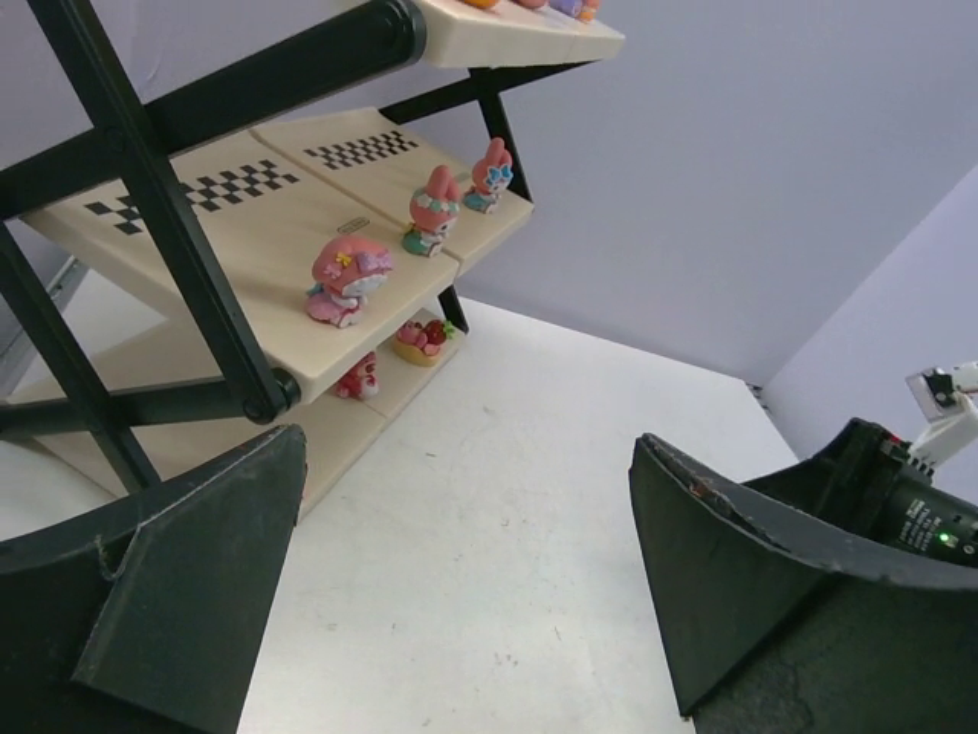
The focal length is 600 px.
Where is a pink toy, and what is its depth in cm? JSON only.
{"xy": [352, 266], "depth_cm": 34.6}
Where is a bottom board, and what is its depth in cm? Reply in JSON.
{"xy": [171, 352], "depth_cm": 56.3}
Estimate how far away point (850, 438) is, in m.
0.411
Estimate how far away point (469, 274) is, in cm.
99.1
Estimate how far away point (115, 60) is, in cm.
25.9
